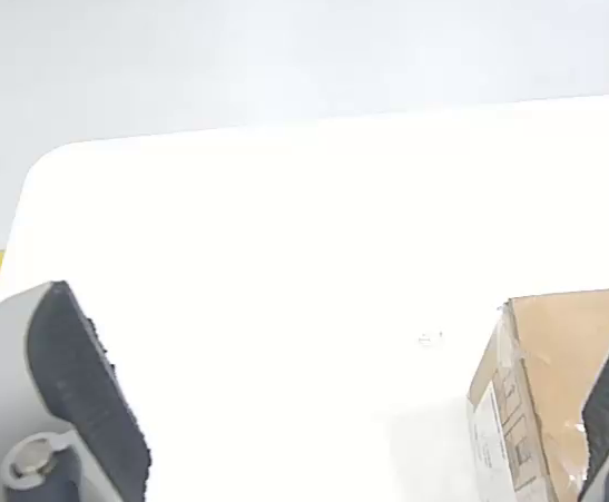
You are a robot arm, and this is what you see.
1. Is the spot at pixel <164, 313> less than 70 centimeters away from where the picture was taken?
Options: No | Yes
Yes
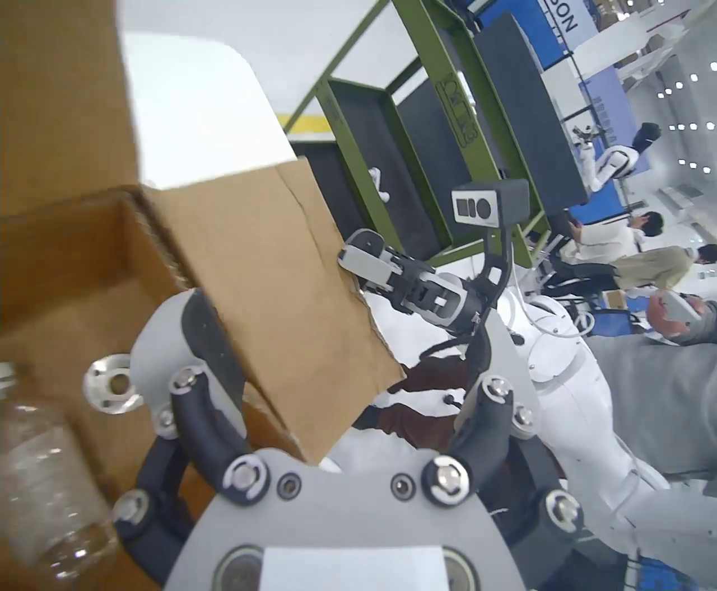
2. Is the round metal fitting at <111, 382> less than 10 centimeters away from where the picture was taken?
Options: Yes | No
No
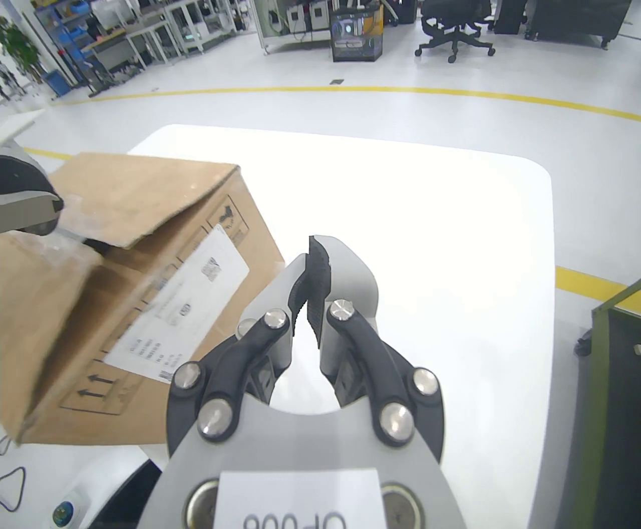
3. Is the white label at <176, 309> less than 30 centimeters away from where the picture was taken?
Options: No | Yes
Yes
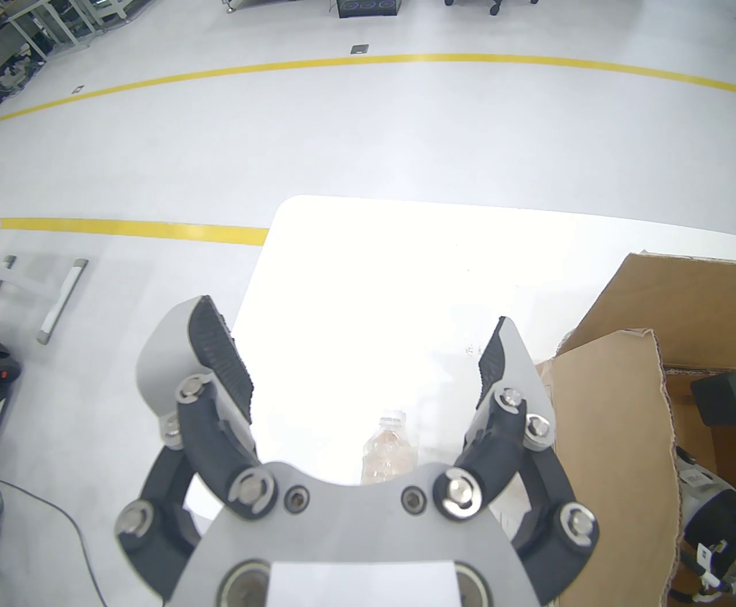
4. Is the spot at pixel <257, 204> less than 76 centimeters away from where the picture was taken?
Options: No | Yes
No
